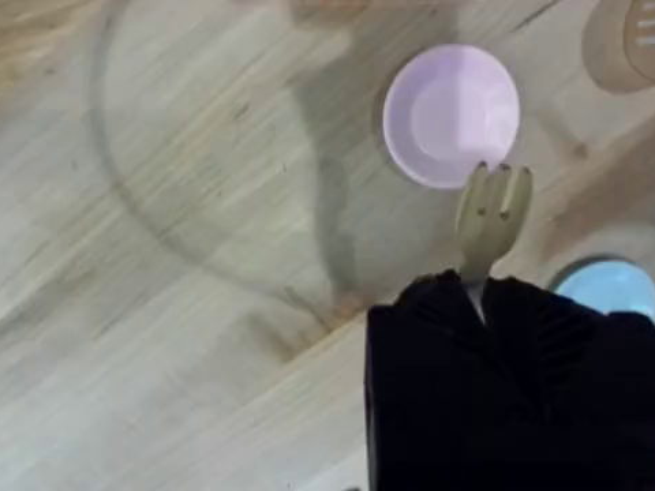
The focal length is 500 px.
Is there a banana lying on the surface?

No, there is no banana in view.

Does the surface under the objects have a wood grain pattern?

Yes, the surface has a visible wood grain.

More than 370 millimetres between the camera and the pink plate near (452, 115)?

no

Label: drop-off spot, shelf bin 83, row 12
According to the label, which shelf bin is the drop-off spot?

Shelf bin 83

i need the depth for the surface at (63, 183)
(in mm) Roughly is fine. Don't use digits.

three hundred one millimetres

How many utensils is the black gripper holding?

The gripper is holding one utensil.

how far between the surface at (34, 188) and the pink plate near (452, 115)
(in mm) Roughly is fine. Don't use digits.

two hundred forty-seven millimetres

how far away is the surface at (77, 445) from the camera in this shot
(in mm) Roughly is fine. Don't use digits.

three hundred sixty-one millimetres

